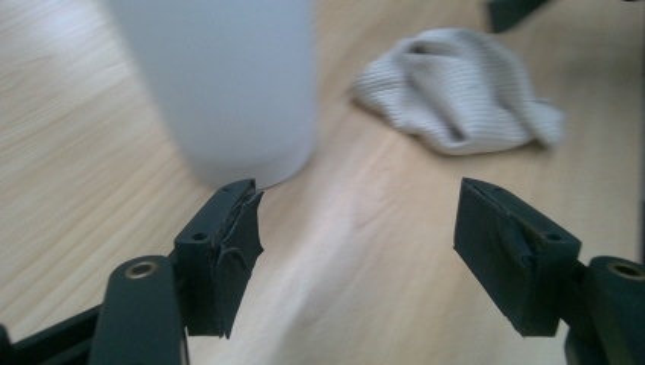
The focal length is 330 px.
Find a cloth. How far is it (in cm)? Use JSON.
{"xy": [446, 85], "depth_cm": 20.6}
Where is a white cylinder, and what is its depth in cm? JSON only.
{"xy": [222, 50], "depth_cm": 11.9}
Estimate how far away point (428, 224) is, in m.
0.178
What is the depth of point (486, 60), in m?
0.211
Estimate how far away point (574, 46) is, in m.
0.279
